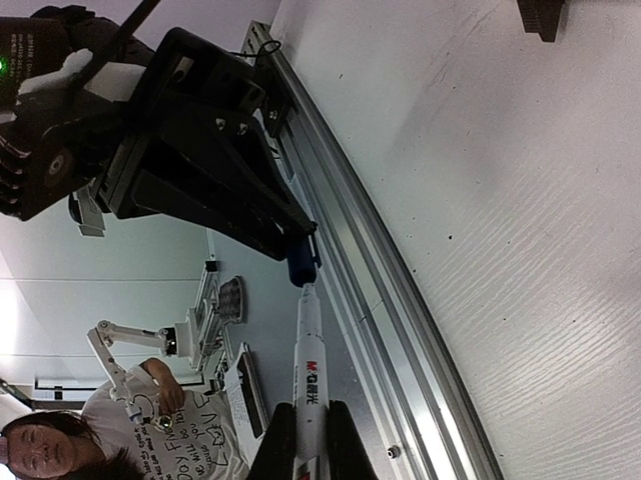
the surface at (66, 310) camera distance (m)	1.657
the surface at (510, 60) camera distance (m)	0.178
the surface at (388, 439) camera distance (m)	0.257
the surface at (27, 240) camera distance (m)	1.207
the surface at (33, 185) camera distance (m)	0.078
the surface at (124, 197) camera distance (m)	0.147
